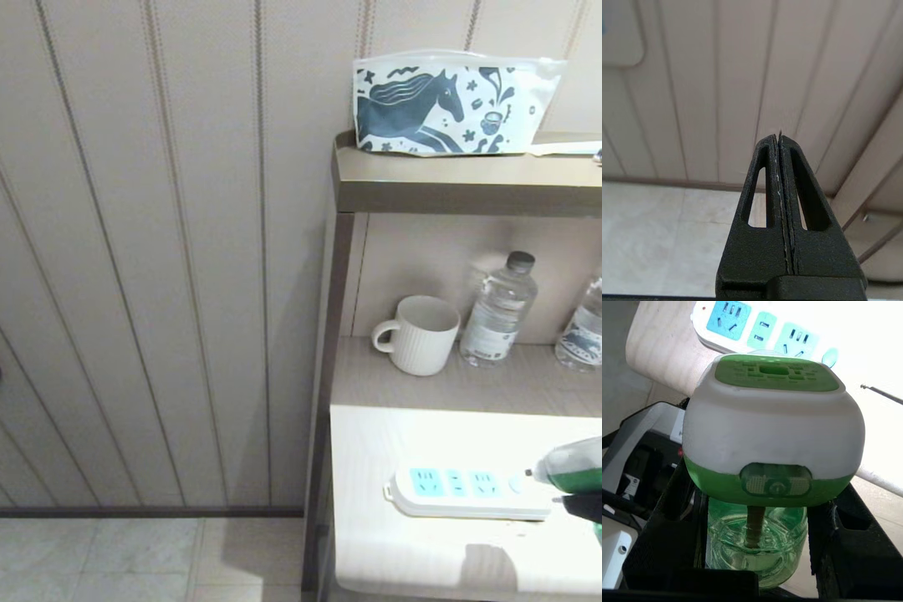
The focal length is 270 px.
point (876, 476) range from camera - 0.290 m.
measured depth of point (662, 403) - 0.808 m.
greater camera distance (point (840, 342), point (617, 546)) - Point (617, 546).
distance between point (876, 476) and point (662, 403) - 0.684 m.
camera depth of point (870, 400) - 0.270 m.
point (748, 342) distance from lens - 0.245 m.
